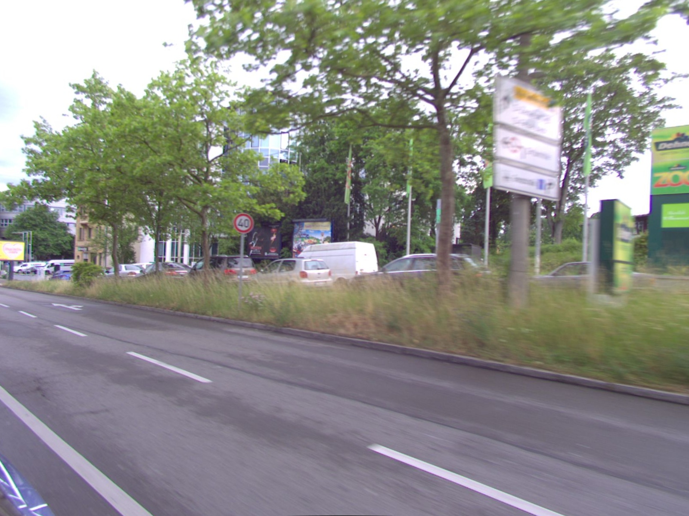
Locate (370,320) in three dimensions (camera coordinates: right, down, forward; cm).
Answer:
(56, 129, 919)

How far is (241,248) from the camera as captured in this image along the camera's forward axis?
33.8 m

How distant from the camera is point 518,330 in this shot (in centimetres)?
705

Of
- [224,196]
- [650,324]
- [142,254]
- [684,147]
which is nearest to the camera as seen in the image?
[650,324]

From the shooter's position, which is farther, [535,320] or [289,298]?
[289,298]

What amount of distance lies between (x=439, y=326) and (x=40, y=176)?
1912 cm

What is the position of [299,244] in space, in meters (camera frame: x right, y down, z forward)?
(-3.17, -0.97, 30.39)

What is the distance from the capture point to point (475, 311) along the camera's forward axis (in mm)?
7392

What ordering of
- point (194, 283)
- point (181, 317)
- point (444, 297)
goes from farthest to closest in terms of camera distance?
point (194, 283) > point (181, 317) > point (444, 297)

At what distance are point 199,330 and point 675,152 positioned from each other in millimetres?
20530

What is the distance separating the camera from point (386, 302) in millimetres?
9618

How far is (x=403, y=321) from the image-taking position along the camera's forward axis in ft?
28.9

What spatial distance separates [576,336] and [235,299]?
9.69 m

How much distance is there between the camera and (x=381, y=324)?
8970 mm

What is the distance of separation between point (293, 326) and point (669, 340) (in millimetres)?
7390

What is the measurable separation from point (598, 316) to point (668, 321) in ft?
3.02

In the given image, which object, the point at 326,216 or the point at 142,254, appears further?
the point at 142,254

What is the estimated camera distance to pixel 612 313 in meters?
6.67

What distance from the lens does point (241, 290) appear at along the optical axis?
47.7ft

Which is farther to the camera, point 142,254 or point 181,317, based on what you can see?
point 142,254

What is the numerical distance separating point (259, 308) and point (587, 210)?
34192mm

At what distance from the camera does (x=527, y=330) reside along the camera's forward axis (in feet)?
22.8

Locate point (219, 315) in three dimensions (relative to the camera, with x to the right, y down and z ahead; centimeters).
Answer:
(-381, 170, 1312)
